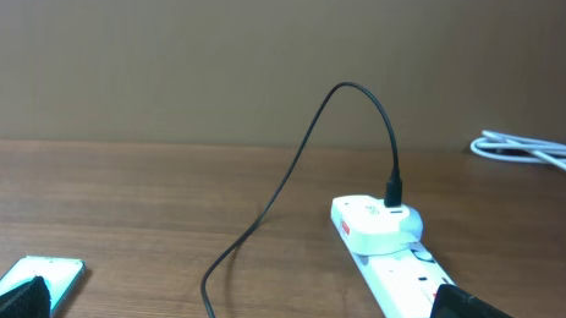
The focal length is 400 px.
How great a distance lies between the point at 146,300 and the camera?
0.333 m

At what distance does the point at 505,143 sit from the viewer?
0.626 m

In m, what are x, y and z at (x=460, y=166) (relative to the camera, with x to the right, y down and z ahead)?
(0.254, 0.011, 0.602)

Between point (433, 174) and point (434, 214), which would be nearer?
point (434, 214)

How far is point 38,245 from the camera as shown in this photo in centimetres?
38.8

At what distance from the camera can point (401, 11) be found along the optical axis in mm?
566

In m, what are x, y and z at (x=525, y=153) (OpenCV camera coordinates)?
(0.360, -0.008, 0.632)

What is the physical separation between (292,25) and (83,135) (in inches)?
15.09

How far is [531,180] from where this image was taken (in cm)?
57.5

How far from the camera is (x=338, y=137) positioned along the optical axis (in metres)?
0.648

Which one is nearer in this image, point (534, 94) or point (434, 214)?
point (434, 214)

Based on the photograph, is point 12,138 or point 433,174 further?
point 12,138

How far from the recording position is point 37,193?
0.477m

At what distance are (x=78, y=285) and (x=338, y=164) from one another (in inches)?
14.95

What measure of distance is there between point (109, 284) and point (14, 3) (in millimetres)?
459

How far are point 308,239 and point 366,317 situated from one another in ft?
0.364

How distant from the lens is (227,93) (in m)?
0.609

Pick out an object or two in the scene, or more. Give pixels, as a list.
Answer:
- cable [253,228]
